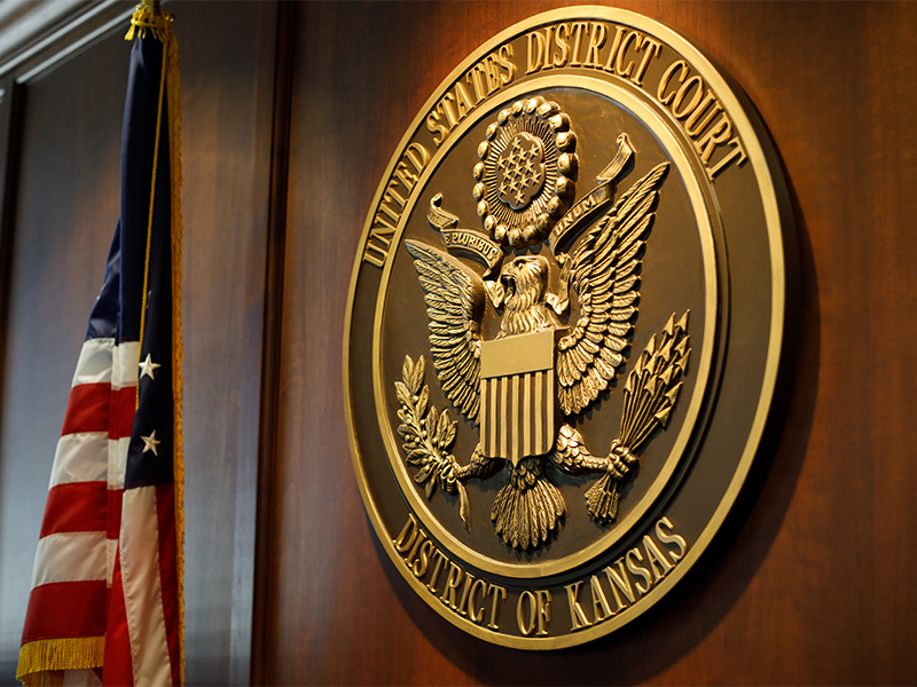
In the real world, how long is the eagle wing at (604, 295)? Use a full sentence.
Answer: The estimated length of the eagle wing at (604, 295) is 0.34 meters.
From the image, estimate how long the olive branch really is. Use a full sentence.
Answer: In the real world, the longest dimension of the olive branch is about 0.27 meters.
Check the length of the shield on eagle's chest. Use a full sentence.
Answer: Measured along its longest side, the shield on eagle's chest is about 0.18 meters.
Can you estimate how long the circular seal is? Use a full sentence.
Answer: At full length, the circular seal measures close to 0.87 meters.
